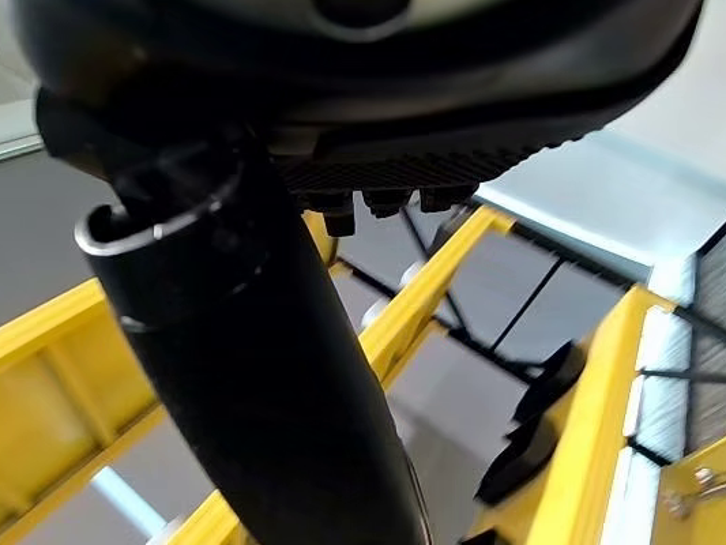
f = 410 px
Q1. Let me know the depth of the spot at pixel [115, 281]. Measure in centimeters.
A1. 5 cm

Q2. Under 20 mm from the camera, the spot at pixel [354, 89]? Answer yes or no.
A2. no

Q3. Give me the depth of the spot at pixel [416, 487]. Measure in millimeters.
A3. 82 mm

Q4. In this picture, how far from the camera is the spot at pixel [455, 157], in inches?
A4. 3 in

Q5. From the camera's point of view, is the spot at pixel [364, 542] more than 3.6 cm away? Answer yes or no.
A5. yes

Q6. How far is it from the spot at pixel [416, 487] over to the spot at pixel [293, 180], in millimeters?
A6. 66 mm

